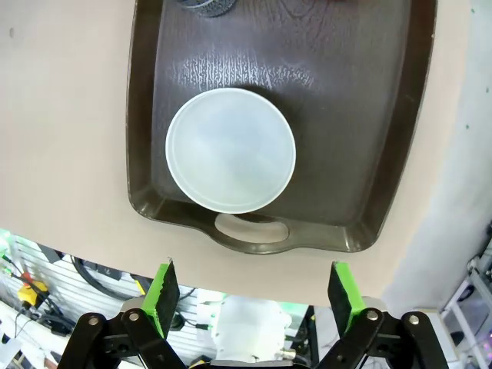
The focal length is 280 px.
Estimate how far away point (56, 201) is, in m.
0.350
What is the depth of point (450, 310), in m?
1.595
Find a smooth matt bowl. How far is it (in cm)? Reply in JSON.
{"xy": [231, 145], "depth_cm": 28.4}
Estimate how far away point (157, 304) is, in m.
0.097
